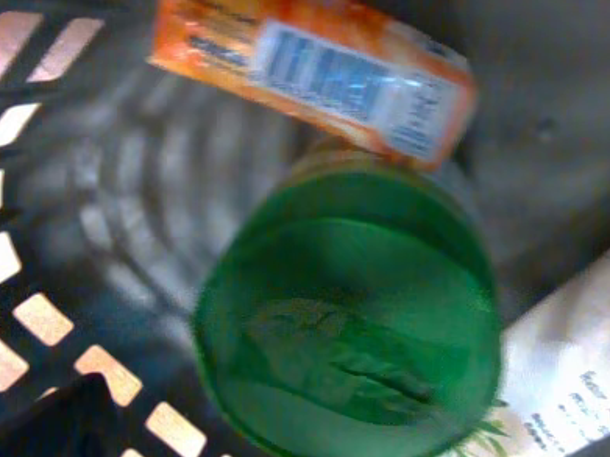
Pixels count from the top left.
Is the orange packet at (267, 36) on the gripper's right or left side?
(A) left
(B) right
A
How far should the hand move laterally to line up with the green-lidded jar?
left: 3 mm
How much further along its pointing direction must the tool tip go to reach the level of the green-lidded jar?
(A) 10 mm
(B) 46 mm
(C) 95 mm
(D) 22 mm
A
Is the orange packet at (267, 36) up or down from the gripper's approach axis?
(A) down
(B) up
B
